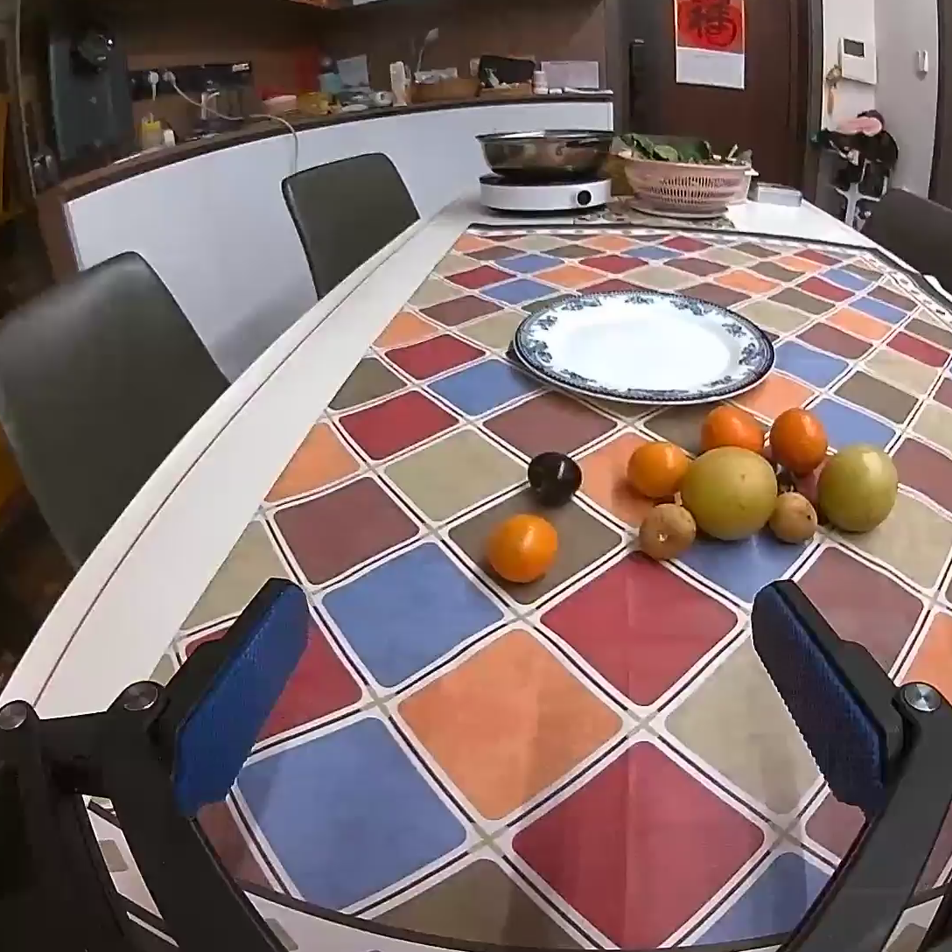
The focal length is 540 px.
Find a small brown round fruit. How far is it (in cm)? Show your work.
Location: (669, 529)
Edges: (650, 556), (683, 508)
Apparent size = sqrt((683 - 650)^2 + (556 - 508)^2) = 58 px
True size: about 2.8 cm
Distance = focal length * true size / apparent size = 540 * 2.8 / 58 = 26.1 cm
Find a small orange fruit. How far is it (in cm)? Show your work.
Location: (524, 541)
Edges: (505, 579), (537, 516)
Apparent size = sqrt((537 - 505)^2 + (579 - 516)^2) = 71 px
True size: about 3.3 cm
Distance = focal length * true size / apparent size = 540 * 3.3 / 71 = 25.1 cm
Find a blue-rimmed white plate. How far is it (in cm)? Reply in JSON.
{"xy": [650, 347], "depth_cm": 44.6}
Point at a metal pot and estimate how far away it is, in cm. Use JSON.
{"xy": [558, 154], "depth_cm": 82.8}
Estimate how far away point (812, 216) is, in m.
0.976
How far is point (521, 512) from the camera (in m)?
0.293
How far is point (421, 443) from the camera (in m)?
0.351
